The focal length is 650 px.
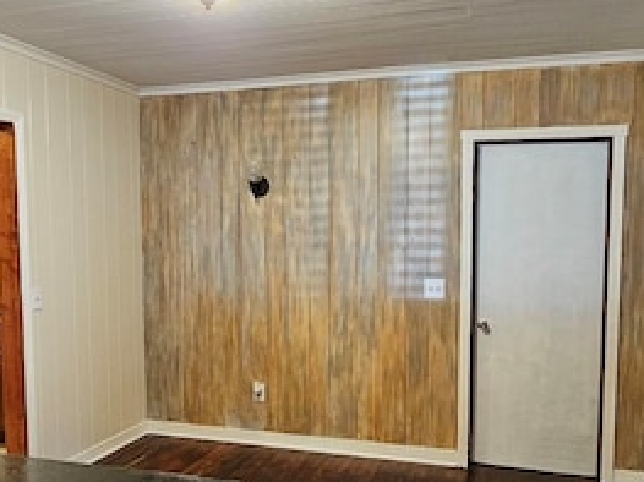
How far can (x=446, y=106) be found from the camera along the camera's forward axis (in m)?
3.94

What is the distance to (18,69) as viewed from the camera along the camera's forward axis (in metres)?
3.47

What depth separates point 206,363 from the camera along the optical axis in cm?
444

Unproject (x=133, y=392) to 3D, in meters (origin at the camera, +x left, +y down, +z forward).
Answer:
(1.30, 1.07, 4.40)

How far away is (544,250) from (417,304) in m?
0.81

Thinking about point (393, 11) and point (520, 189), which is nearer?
point (393, 11)

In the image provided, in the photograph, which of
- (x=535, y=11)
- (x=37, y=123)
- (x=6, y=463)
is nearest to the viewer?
(x=6, y=463)

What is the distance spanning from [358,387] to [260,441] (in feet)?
2.62

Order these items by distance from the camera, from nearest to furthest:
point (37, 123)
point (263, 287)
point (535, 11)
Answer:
1. point (535, 11)
2. point (37, 123)
3. point (263, 287)

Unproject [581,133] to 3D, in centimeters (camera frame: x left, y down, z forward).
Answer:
(-146, -58, 371)

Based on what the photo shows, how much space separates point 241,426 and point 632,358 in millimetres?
2503

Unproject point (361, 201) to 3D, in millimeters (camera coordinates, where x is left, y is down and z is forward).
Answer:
(-245, -223, 4097)

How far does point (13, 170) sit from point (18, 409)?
4.20 feet

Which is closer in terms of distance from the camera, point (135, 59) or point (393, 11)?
point (393, 11)

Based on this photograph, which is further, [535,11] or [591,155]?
[591,155]

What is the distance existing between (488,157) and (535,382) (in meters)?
1.37

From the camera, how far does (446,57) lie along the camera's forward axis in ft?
12.4

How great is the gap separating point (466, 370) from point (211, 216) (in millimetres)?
1952

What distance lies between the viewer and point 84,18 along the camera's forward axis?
10.1 feet

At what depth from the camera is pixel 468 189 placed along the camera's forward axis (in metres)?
3.87

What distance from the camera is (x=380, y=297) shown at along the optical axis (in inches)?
160

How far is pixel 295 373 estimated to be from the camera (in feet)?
13.9

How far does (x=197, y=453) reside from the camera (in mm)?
4113
